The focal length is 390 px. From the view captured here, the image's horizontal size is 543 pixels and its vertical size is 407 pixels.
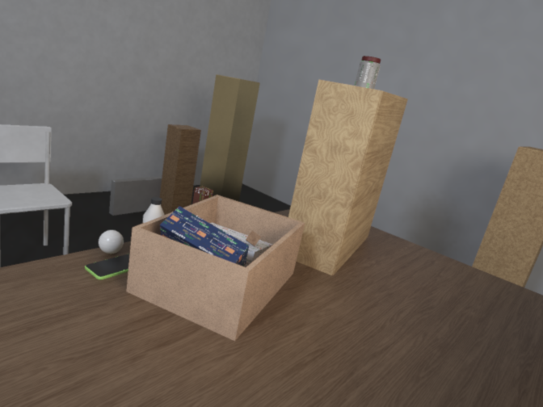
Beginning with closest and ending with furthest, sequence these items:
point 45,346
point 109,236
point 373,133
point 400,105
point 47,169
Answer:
point 45,346 → point 109,236 → point 373,133 → point 400,105 → point 47,169

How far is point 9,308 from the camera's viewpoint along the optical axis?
79.5cm

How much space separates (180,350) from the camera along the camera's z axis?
2.577 ft

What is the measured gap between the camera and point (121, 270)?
3.327 feet

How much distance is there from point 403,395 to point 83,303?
70.7 cm

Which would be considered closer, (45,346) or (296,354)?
(45,346)

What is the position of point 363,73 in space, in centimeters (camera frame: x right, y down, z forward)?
(30.0, -42.9, 130.9)

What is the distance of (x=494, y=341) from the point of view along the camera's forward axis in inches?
42.32

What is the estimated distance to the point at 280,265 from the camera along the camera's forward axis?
3.404 feet

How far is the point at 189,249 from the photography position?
2.771 ft

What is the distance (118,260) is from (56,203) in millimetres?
1571

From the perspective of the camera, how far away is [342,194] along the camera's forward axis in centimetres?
119.2

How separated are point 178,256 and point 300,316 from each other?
351 millimetres

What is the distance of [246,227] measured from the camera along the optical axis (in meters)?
1.225

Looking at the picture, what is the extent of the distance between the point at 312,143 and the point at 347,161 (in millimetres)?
120

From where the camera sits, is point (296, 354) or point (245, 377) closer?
point (245, 377)

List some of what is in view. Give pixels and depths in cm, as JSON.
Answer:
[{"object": "phone", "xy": [109, 266], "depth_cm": 101.7}, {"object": "box", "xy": [204, 237], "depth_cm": 89.9}, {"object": "jar", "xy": [368, 72], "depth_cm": 130.2}, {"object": "ball", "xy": [111, 241], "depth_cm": 106.7}]

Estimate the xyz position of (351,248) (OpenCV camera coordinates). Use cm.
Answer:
(28.5, 16.0, 141.3)
